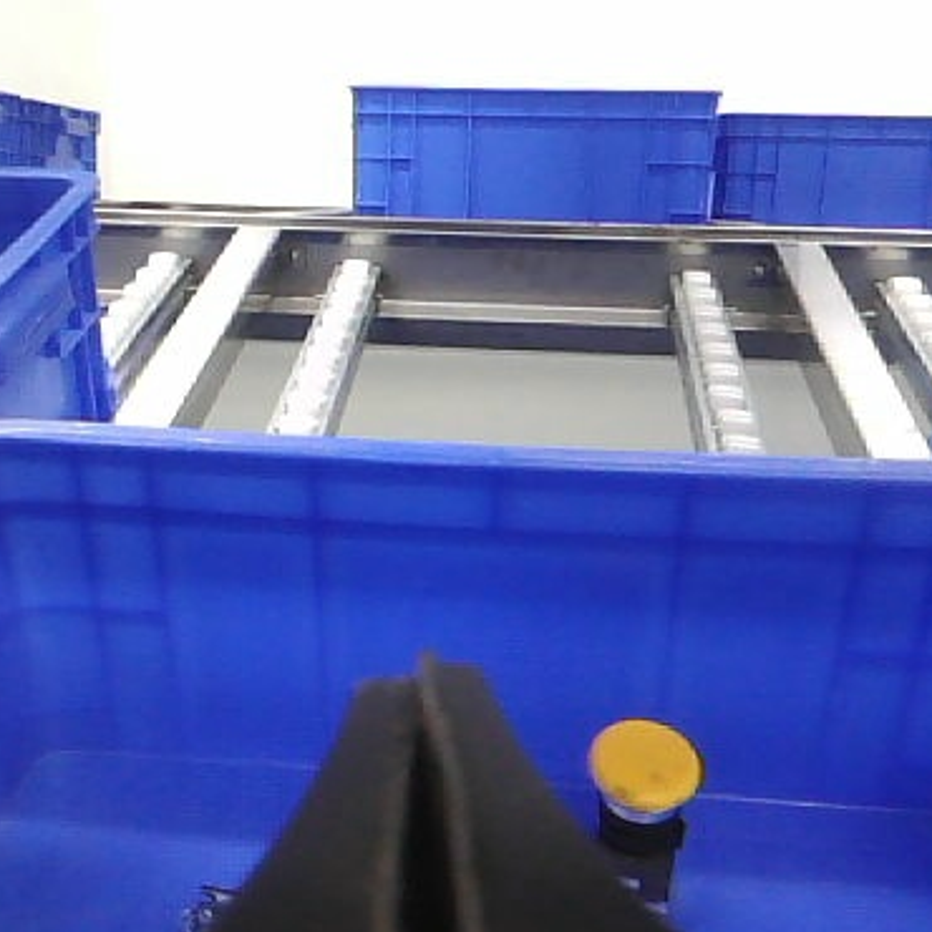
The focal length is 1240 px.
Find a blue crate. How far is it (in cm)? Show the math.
Pixel: (530, 154)
Edges: (355, 154), (710, 157)
Size in the image = √((710 - 355)² + (157 - 154)²) = 355 px
Actual size ≈ 41.4 cm
Distance = focal length × actual size / size in the image = 1240 × 41.4 / 355 = 144.6 cm
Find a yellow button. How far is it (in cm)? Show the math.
Pixel: (646, 769)
Edges: (590, 765), (701, 765)
Size in the image = 701 - 590 = 111 px
Actual size ≈ 3.8 cm
Distance = focal length × actual size / size in the image = 1240 × 3.8 / 111 = 42.5 cm
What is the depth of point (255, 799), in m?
0.52
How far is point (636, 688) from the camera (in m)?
0.50
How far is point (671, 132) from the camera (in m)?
1.44
